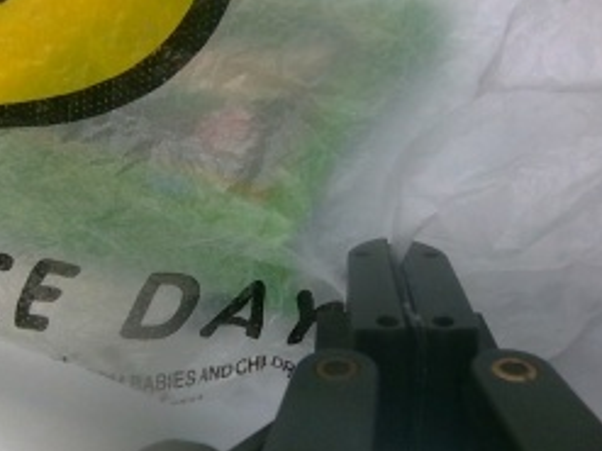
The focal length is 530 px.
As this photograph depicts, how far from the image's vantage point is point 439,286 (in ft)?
0.29

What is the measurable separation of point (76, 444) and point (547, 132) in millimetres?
135

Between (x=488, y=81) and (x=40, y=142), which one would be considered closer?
(x=40, y=142)

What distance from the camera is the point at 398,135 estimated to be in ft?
0.41

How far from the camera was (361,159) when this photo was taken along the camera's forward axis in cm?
12.4

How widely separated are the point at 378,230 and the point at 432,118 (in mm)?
31

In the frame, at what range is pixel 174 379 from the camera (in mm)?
103

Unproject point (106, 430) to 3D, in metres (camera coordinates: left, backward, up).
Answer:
(0.044, -0.122, -0.047)

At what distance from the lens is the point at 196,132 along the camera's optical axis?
0.10 meters

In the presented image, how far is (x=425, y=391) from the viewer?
0.08m

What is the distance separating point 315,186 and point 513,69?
60mm

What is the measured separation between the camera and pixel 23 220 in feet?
0.33

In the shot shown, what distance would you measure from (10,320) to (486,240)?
103mm

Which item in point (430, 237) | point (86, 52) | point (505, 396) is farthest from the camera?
point (430, 237)

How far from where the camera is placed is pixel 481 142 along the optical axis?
0.426ft

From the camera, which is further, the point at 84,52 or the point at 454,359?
the point at 84,52

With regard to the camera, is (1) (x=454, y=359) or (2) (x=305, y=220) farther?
(2) (x=305, y=220)

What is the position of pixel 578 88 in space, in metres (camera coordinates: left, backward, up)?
(-0.072, -0.133, 0.035)

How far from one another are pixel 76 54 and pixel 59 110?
1.0cm

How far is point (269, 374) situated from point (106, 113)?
5.7 cm

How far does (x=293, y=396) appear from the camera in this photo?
65mm

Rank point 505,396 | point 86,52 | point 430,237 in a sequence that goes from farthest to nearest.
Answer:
point 430,237 > point 86,52 > point 505,396

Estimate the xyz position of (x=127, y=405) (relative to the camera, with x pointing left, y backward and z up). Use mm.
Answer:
(33, -104, -35)
